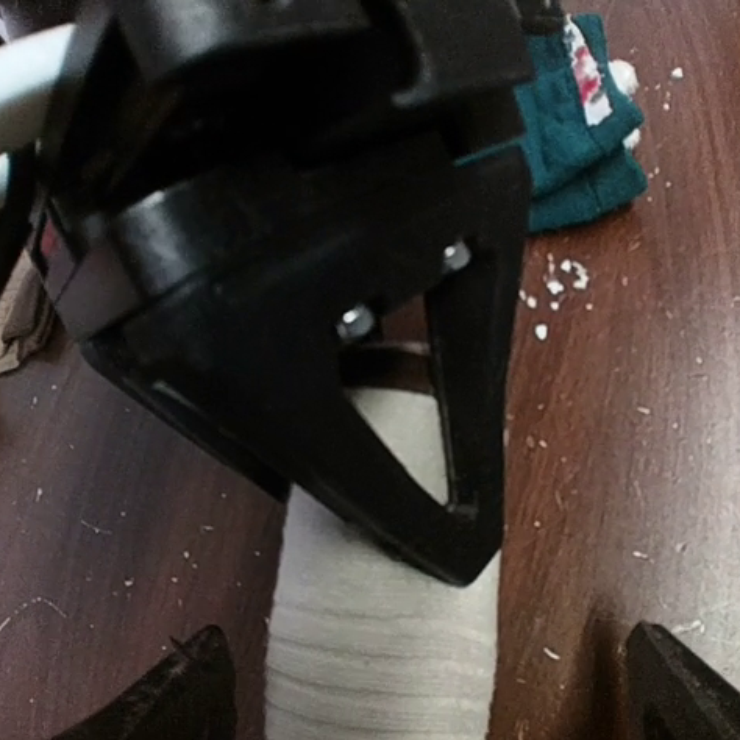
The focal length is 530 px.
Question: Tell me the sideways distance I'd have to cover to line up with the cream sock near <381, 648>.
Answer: 0.008 m to the left

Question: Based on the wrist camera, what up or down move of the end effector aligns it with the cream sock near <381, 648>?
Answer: 0.011 m up

